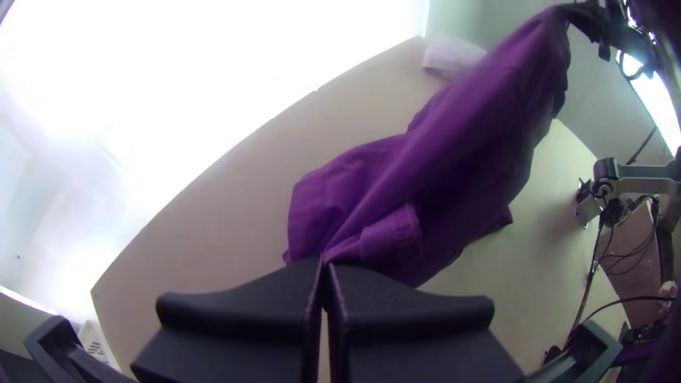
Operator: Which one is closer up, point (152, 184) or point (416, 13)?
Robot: point (152, 184)
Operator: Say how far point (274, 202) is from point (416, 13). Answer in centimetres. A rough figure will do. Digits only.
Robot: 95
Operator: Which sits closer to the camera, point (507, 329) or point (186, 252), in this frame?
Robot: point (507, 329)
